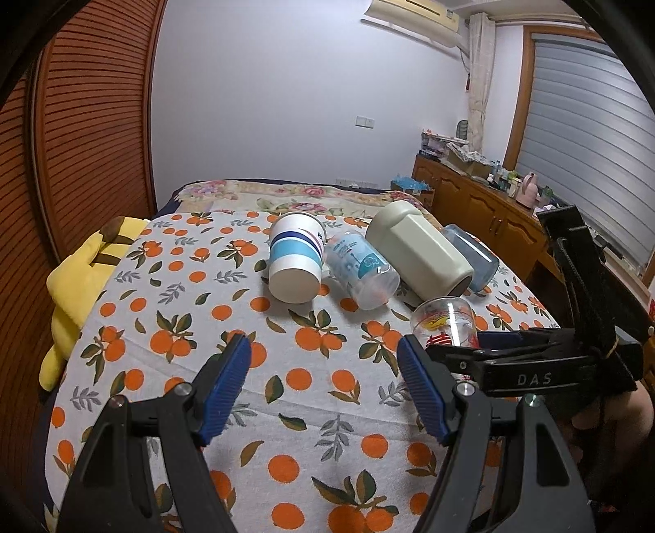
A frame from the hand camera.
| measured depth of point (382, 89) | 1742 millimetres |
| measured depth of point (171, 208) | 934 millimetres |
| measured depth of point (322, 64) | 1530 millimetres |
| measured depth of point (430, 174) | 2000 millimetres |
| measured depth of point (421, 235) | 282 millimetres |
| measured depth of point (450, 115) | 1959 millimetres |
